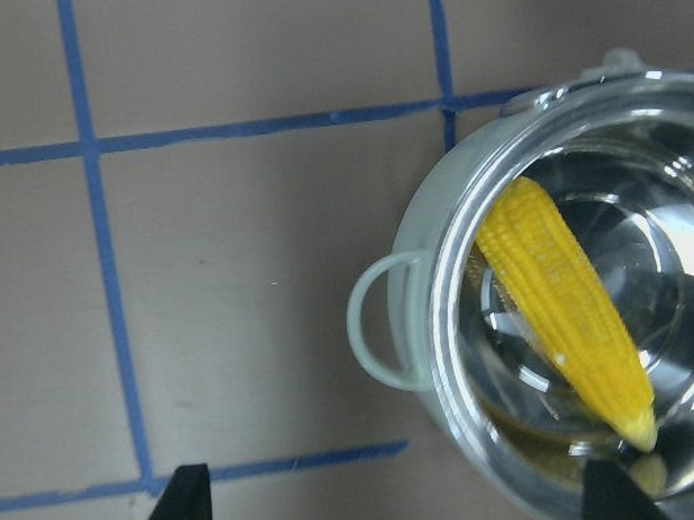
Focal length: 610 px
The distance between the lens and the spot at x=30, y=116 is 40.7 centimeters.
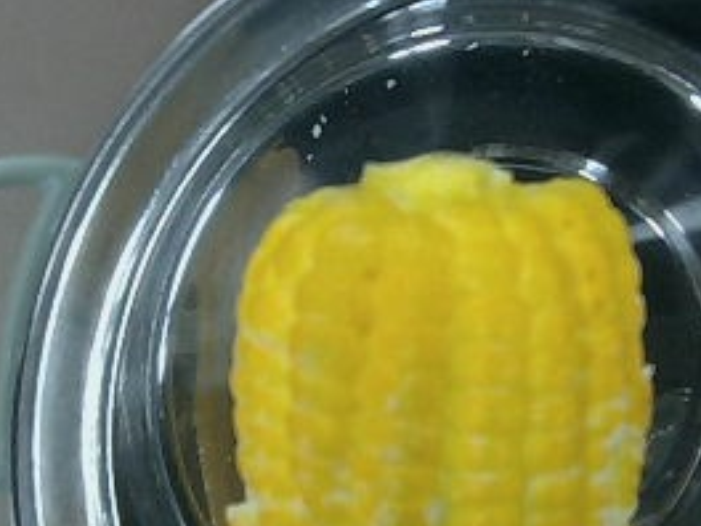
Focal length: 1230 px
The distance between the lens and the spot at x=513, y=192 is 15.4 centimeters.
